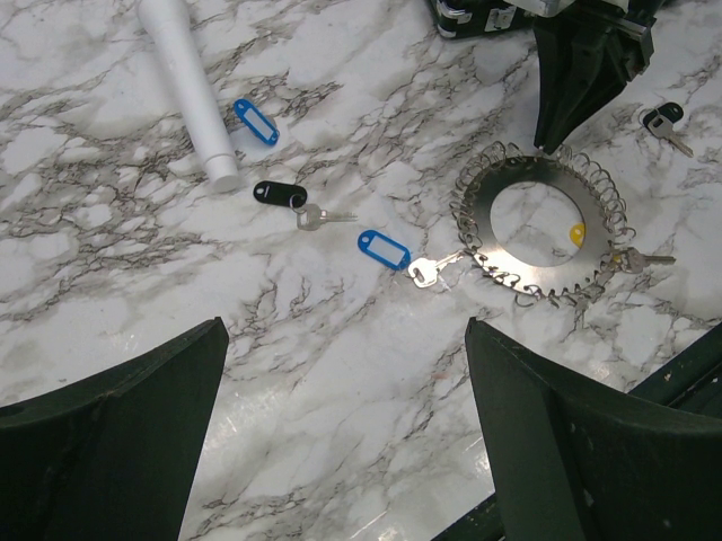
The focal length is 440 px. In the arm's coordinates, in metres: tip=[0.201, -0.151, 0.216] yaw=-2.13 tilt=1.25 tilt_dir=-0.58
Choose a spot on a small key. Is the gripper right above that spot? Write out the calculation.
Small key: pixel (311, 216)
Going straight down, the gripper lands at: (345, 396)
Gap right in the image ≈ -0.030 m
Gap up in the image ≈ 0.152 m
Image right, in the arm's axes = (cos(yaw), sin(yaw)) = (cos(-2.13), sin(-2.13)) = (-0.531, -0.848)
Image up, in the arm's axes = (-sin(yaw), cos(yaw)) = (0.848, -0.531)
Move = gap right × image right + gap up × image up = -0.030 × (-0.531, -0.848) + 0.152 × (0.848, -0.531) = (0.145, -0.055) m
New position = tip + move = (0.201, -0.151) + (0.145, -0.055) = (0.346, -0.206) m
Distance to move = √(0.145² + (-0.055)²) = 0.155 m
Lined up (within 0.02 m)? 0.155 ≥ 0.02, so no
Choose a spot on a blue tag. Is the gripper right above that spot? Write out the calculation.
Blue tag: pixel (375, 245)
Going straight down, the gripper lands at: (345, 396)
Gap right in the image ≈ 0.024 m
Gap up in the image ≈ 0.125 m
Image right, in the arm's axes = (cos(yaw), sin(yaw)) = (cos(-2.13), sin(-2.13)) = (-0.531, -0.848)
Image up, in the arm's axes = (-sin(yaw), cos(yaw)) = (0.848, -0.531)
Move = gap right × image right + gap up × image up = 0.024 × (-0.531, -0.848) + 0.125 × (0.848, -0.531) = (0.093, -0.087) m
New position = tip + move = (0.201, -0.151) + (0.093, -0.087) = (0.294, -0.238) m
Distance to move = √(0.093² + (-0.087)²) = 0.127 m
Lined up (within 0.02 m)? 0.127 ≥ 0.02, so no
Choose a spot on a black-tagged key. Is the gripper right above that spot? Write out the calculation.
Black-tagged key: pixel (291, 196)
Going straight down, the gripper lands at: (345, 396)
Gap right in the image ≈ -0.049 m
Gap up in the image ≈ 0.169 m
Image right, in the arm's axes = (cos(yaw), sin(yaw)) = (cos(-2.13), sin(-2.13)) = (-0.531, -0.848)
Image up, in the arm's axes = (-sin(yaw), cos(yaw)) = (0.848, -0.531)
Move = gap right × image right + gap up × image up = -0.049 × (-0.531, -0.848) + 0.169 × (0.848, -0.531) = (0.169, -0.048) m
New position = tip + move = (0.201, -0.151) + (0.169, -0.048) = (0.370, -0.199) m
Distance to move = √(0.169² + (-0.048)²) = 0.176 m
Lined up (within 0.02 m)? 0.176 ≥ 0.02, so no
